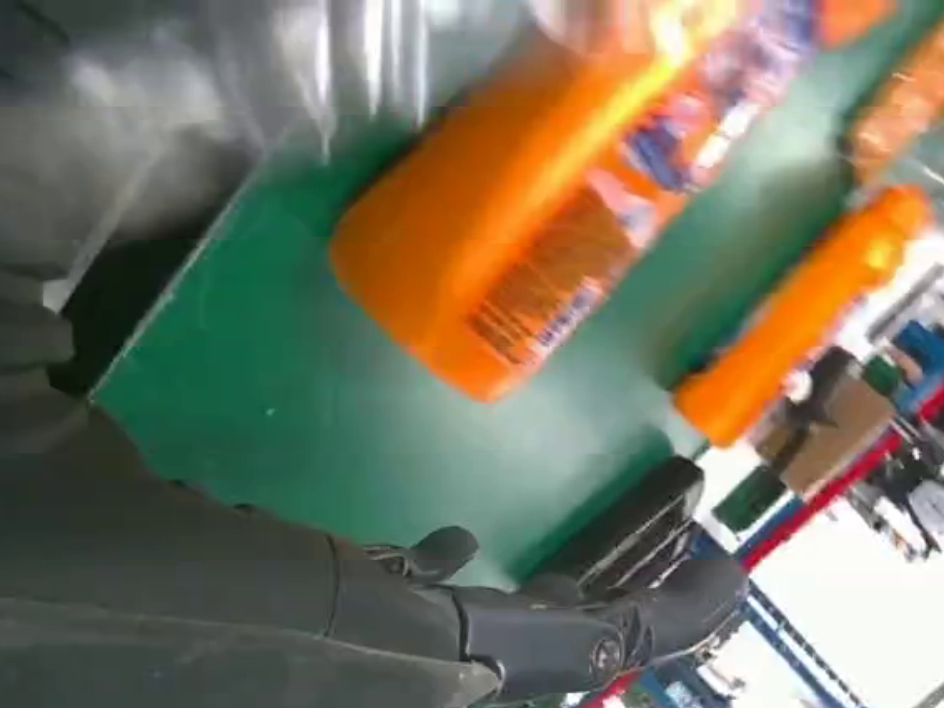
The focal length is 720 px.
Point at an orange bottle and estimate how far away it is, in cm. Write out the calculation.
Pixel: (726, 395)
Endpoints: (696, 428), (921, 192)
Span in pixels = √((921 − 696)² + (428 − 192)²) = 326 px
Actual span ≈ 26.0 cm
Distance from the camera = focal length × actual span ÷ span in pixels = 720 × 26.0 ÷ 326 = 57.4 cm
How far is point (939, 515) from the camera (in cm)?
359.3
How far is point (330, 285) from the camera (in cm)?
26.9
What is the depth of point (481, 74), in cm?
24.1
